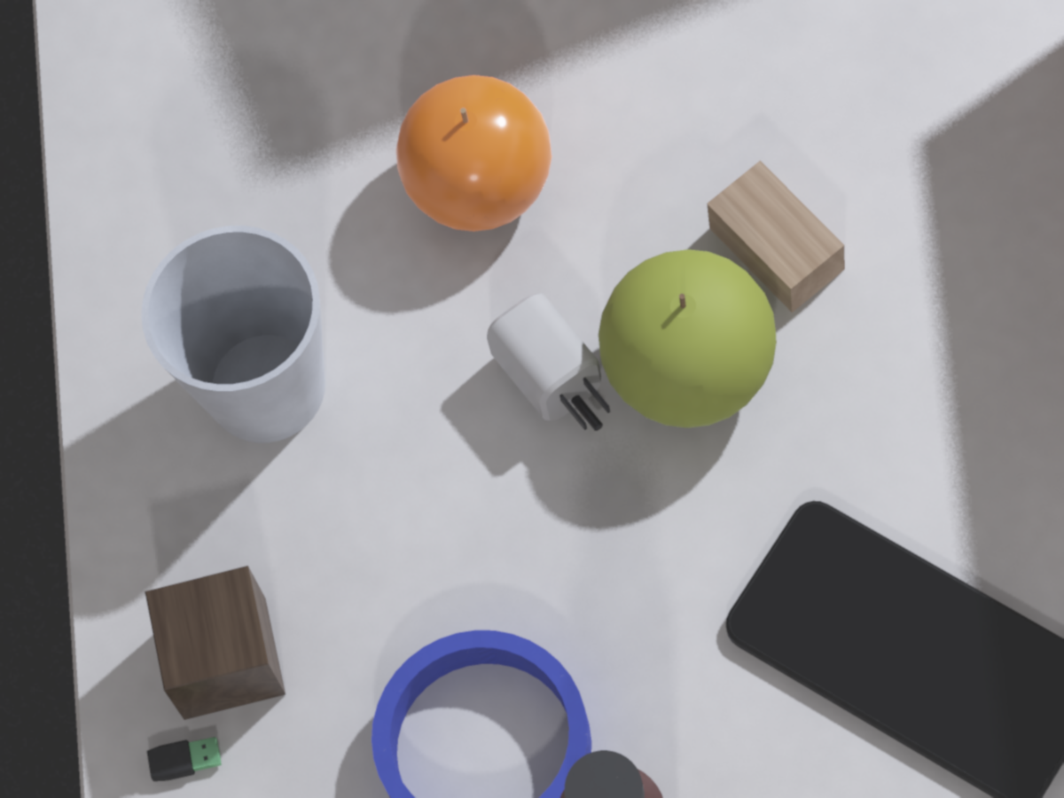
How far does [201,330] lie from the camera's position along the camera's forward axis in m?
1.432

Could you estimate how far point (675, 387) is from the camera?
1.375 metres

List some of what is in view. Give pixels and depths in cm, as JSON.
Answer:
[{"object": "cube", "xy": [215, 643], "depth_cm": 136.4}, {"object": "charger", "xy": [547, 360], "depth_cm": 140.7}]

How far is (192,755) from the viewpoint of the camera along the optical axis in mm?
1387

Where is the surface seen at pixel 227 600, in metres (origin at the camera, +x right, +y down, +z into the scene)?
(-0.129, 0.086, 1.371)

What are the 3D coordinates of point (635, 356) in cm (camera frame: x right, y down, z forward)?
(4.4, -1.8, 137.8)

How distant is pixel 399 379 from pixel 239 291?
0.272 ft

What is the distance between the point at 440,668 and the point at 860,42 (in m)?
0.355

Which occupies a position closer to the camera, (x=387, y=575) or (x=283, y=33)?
(x=387, y=575)

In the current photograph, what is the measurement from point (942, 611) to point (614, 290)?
7.74 inches

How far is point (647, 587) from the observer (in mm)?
1403

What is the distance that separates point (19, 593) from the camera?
83.77 inches

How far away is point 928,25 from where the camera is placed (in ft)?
4.897

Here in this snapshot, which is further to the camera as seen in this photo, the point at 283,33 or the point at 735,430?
the point at 283,33

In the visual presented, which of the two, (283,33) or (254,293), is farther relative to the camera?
(283,33)

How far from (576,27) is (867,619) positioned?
322 mm

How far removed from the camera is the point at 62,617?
2.119 metres

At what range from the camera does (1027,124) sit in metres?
1.469
